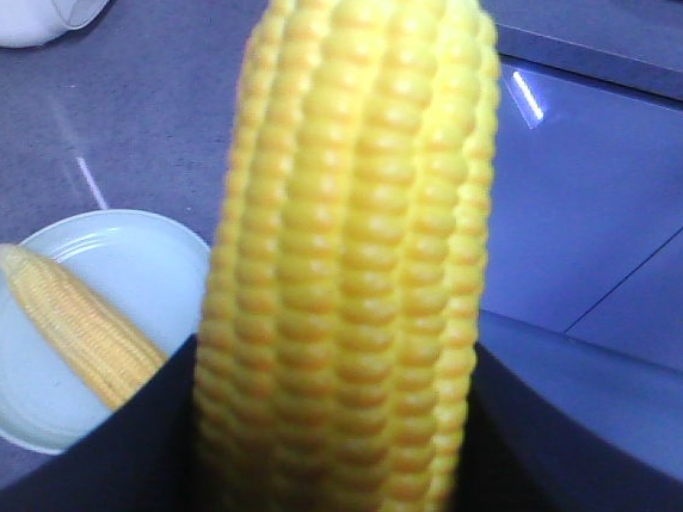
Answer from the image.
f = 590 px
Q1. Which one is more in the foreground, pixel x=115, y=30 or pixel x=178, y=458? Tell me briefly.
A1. Pixel x=178, y=458 is in front.

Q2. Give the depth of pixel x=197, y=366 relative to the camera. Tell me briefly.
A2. 9.7 cm.

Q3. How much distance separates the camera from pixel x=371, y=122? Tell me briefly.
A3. Roughly 8.4 cm from the viewpoint.

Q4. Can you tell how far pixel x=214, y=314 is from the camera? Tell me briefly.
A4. It's about 9.3 cm away.

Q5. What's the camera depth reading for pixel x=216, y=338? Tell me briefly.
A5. Estimated at 9.3 cm.

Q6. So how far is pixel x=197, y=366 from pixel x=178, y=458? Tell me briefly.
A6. approx 1.5 cm

